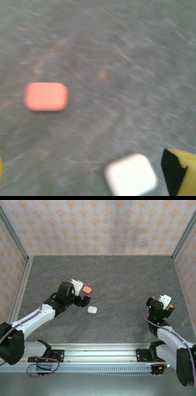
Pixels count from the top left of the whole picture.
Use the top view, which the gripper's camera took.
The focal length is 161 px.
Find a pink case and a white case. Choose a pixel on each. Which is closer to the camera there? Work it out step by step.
Pink case: at (46, 96), depth: about 23.5 cm
White case: at (130, 175), depth: about 19.5 cm
Comparison: 19.5 < 23.5
Closer to the camera: white case
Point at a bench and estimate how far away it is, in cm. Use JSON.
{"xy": [133, 61], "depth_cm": 29.3}
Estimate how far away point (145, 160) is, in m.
0.204
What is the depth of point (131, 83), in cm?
27.3
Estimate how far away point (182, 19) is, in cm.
34.8
